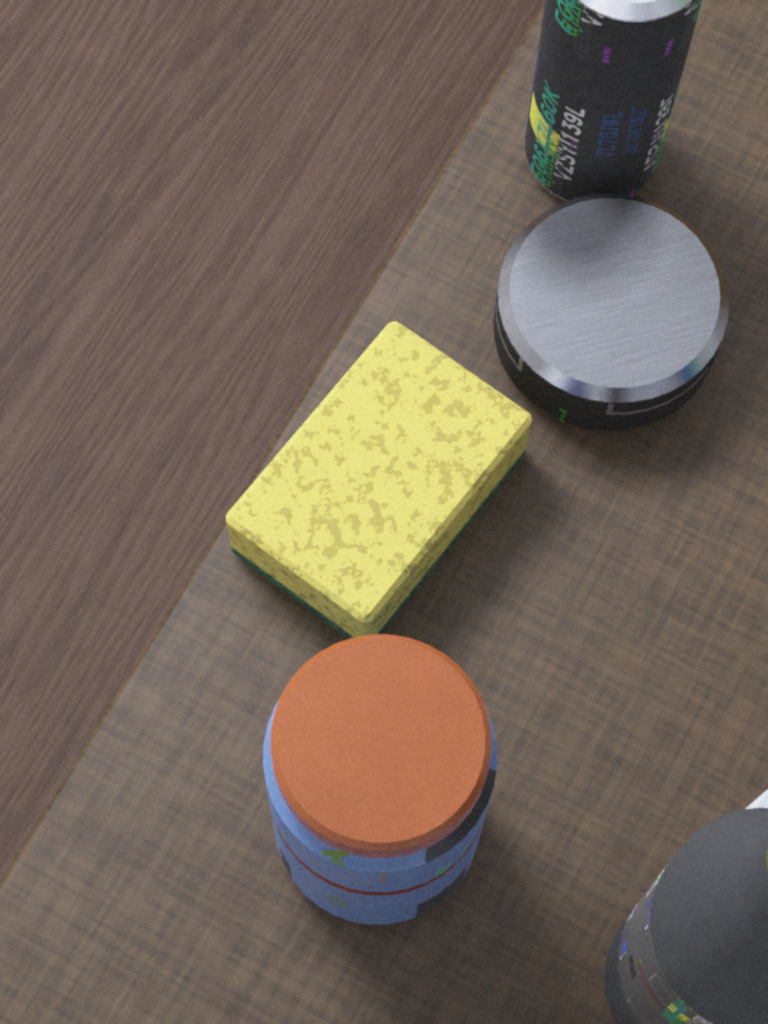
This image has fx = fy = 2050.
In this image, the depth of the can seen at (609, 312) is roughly 744 mm.
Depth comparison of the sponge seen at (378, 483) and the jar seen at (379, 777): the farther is the sponge.
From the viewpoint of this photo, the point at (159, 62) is 1564 mm away.
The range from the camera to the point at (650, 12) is 675 mm.
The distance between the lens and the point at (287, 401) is 1467 mm.
